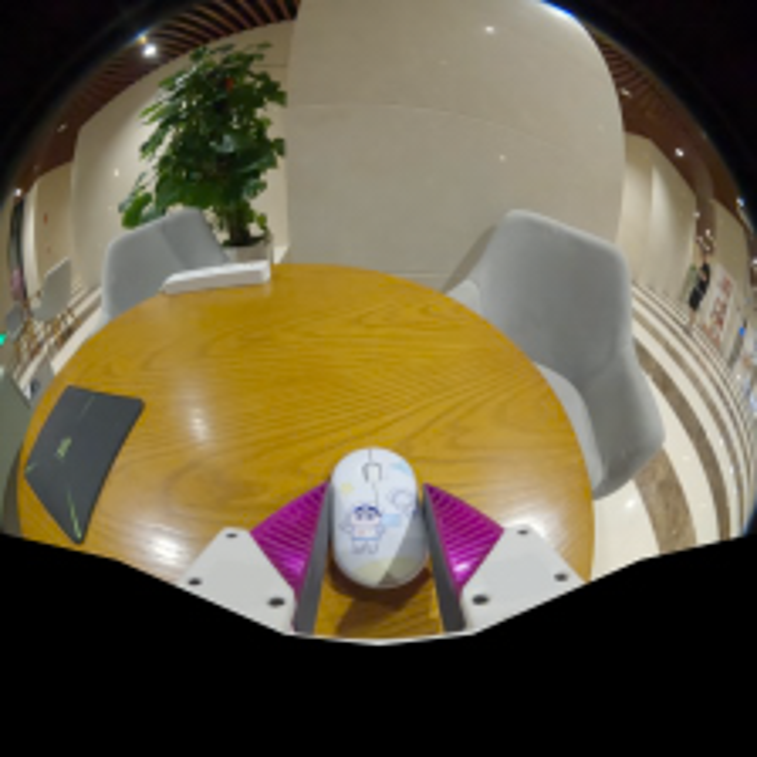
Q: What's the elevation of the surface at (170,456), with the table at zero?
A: 0.000 metres
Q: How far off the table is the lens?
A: 0.198 metres
